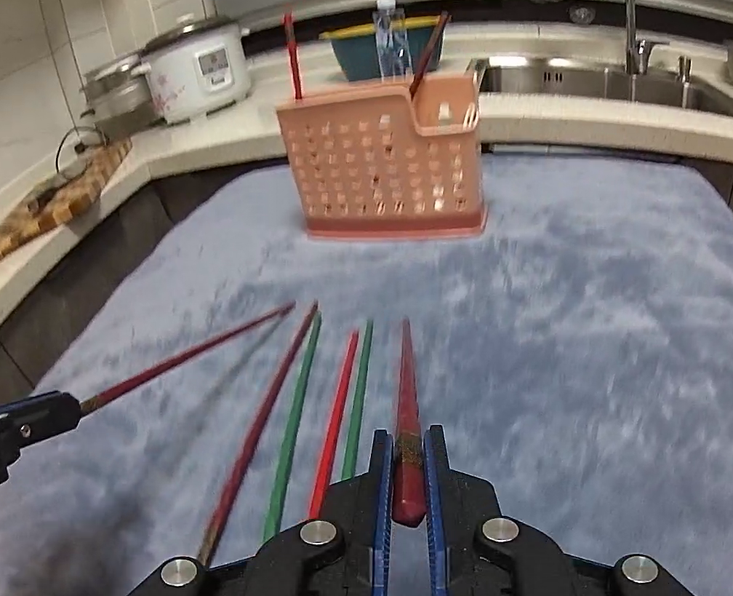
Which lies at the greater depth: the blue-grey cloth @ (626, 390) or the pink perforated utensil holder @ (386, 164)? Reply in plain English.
Between the blue-grey cloth @ (626, 390) and the pink perforated utensil holder @ (386, 164), the more distant from the lens is the pink perforated utensil holder.
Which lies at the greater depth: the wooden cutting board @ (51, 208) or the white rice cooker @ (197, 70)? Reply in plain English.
Between the wooden cutting board @ (51, 208) and the white rice cooker @ (197, 70), the more distant from the lens is the white rice cooker.
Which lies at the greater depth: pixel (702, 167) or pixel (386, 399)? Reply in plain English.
Between pixel (702, 167) and pixel (386, 399), the more distant from the lens is pixel (702, 167).
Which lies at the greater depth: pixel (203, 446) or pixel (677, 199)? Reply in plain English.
Between pixel (203, 446) and pixel (677, 199), the more distant from the lens is pixel (677, 199).
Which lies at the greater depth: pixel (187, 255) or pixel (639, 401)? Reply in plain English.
Between pixel (187, 255) and pixel (639, 401), the more distant from the lens is pixel (187, 255).
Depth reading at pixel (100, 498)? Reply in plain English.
The distance between the lens and pixel (100, 498) is 24.7 centimetres.
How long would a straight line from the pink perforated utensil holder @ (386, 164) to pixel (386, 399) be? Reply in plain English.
A straight line from the pink perforated utensil holder @ (386, 164) to pixel (386, 399) would be 21.7 centimetres long.
